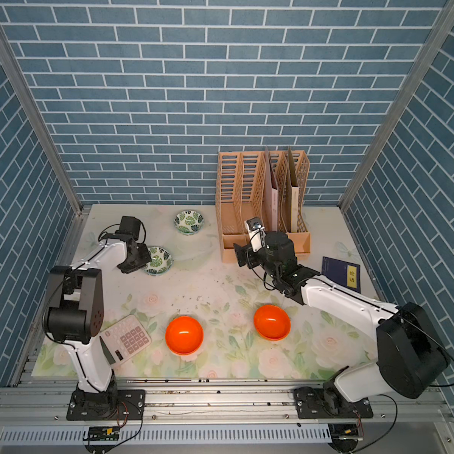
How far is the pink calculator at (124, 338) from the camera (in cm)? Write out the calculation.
Opposite edges: (114, 324), (133, 353)
Physical span ~ 10.5 cm
Span in the image = sqrt((133 - 114)**2 + (353 - 324)**2) = 35 px
Focal length ~ 280 px
Depth = focal length * physical span / span in the image = 280 * 10.5 / 35 = 84.0 cm
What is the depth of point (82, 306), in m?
0.504
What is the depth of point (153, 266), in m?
1.023
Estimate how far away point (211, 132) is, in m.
0.992
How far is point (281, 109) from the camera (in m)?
0.930
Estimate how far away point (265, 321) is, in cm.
87.3
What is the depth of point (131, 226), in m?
0.785
